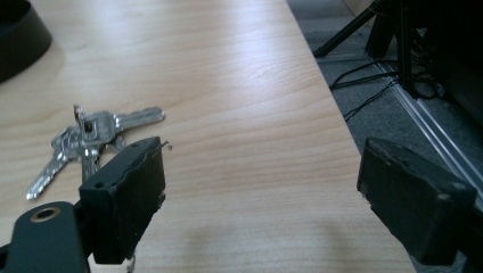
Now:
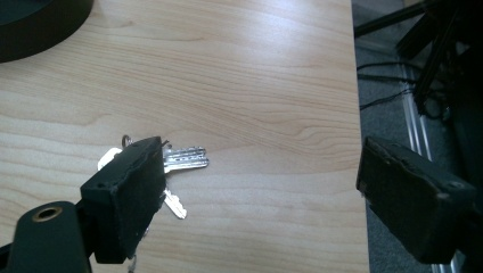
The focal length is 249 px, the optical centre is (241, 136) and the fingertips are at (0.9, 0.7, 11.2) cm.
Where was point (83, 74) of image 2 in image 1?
[41, 87]
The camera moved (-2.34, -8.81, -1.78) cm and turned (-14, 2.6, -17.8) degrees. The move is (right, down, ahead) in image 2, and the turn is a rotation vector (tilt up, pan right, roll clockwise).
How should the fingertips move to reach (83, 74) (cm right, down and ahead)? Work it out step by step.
Same point in image 1: (41, 87)
Lens distortion: small
Without the rotation = (41, 87) rotated by (14, -2.6, 17.8) degrees = (35, -57)
Shift in y = -57 − 74 = -131 px
Pixels from centre = -57 − 136 = -193 px
Depth = (focal length × move down − pixels from centre × move ahead) / shift = (249 × (-8.81) − (-193) × (-1.78)) / (-131) = (-2193.69 − 343.54) / (-131) = -2537.23 / (-131) = 19.4 cm
Right of the camera = (x − centre x) × depth / focal length = (83 − 241) × 19.4 / 249 = -12.3 cm
Down from the camera = (y − centre y) × depth / focal length = (74 − 136) × 19.4 / 249 = -4.8 cm
Offset = (right, down, depth) − fingertips = (-12.3, -4.8, 19.4) − (0.9, 0.7, 11.2) = (-13.2, -5.5, 8.2) cm
Between the fingers? no
